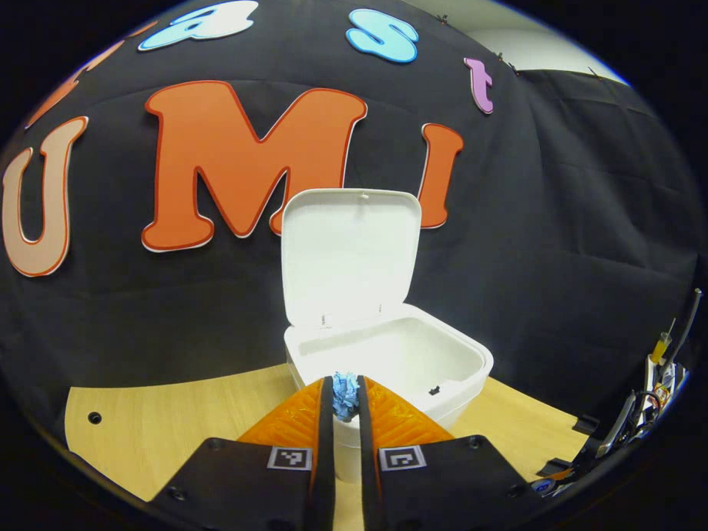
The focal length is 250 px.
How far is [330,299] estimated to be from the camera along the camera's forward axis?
32.4 cm

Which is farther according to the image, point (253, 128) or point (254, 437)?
point (253, 128)

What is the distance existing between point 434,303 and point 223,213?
25.70 inches

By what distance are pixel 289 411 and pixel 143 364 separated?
488 mm

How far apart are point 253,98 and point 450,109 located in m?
0.51

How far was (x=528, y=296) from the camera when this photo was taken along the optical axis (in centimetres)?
66.3

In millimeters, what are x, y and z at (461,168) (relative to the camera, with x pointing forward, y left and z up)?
(602, -304, 313)

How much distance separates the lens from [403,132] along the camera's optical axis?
465 mm

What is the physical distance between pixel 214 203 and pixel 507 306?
86.4cm

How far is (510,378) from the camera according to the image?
0.67m

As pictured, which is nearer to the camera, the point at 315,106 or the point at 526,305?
the point at 315,106

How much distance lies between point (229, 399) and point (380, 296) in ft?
1.40

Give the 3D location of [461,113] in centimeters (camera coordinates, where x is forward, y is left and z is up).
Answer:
(52.9, -31.2, 49.4)

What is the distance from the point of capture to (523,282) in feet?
2.21

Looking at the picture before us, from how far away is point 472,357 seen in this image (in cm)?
24.9

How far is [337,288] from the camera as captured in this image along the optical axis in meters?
0.32

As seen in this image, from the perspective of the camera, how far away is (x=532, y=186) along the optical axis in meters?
0.62

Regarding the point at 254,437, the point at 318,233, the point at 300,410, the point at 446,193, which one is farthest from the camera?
the point at 446,193

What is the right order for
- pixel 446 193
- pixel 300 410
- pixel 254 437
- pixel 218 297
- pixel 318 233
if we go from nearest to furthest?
pixel 254 437
pixel 300 410
pixel 318 233
pixel 218 297
pixel 446 193

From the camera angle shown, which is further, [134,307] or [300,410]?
[134,307]

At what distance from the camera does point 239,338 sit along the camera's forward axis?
0.45m

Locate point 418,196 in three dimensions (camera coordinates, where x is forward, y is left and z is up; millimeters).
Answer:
(560, -157, 190)

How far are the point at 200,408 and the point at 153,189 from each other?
491mm
